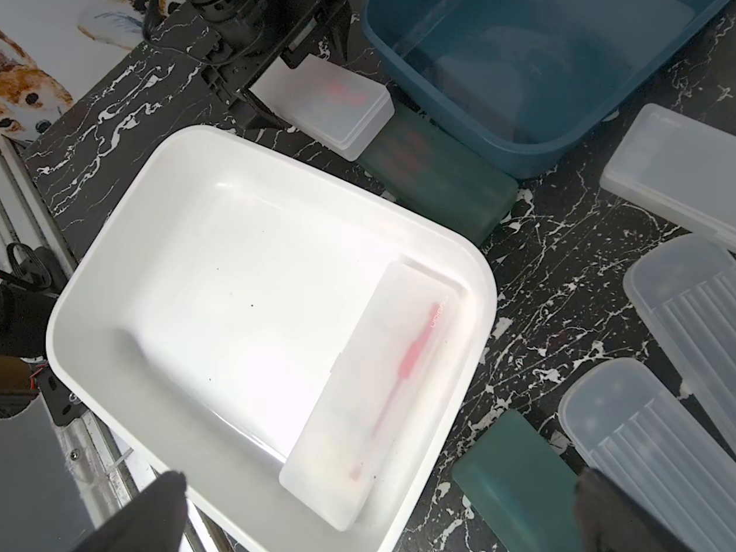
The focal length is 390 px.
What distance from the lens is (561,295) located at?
1.083 ft

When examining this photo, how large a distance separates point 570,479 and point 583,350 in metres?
0.09

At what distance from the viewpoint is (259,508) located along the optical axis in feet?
0.97

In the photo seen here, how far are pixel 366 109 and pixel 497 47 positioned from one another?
0.17 metres

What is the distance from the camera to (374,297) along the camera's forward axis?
34.0 cm

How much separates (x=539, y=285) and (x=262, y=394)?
0.26 metres

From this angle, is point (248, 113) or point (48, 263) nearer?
point (248, 113)

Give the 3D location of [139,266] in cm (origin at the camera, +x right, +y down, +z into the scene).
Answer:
(-22.3, -0.9, 39.4)

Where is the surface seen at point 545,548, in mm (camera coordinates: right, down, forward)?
(120, 171, 266)

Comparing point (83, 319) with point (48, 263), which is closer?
point (83, 319)

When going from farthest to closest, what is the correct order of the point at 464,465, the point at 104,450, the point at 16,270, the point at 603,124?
the point at 16,270 > the point at 104,450 > the point at 603,124 > the point at 464,465

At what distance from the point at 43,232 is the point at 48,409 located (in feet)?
0.68

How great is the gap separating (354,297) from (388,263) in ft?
0.14

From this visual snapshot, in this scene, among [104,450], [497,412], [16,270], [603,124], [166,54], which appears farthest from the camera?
[166,54]

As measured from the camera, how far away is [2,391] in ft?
1.40

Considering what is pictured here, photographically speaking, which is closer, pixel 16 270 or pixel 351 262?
pixel 351 262

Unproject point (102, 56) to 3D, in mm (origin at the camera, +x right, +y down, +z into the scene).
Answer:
(-378, -294, 569)

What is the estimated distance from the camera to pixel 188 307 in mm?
403

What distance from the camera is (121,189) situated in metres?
0.48

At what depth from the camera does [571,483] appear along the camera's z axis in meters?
0.27

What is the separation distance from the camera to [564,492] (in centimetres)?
27.2

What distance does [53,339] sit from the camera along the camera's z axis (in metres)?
0.34

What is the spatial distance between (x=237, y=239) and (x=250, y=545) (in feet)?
0.83
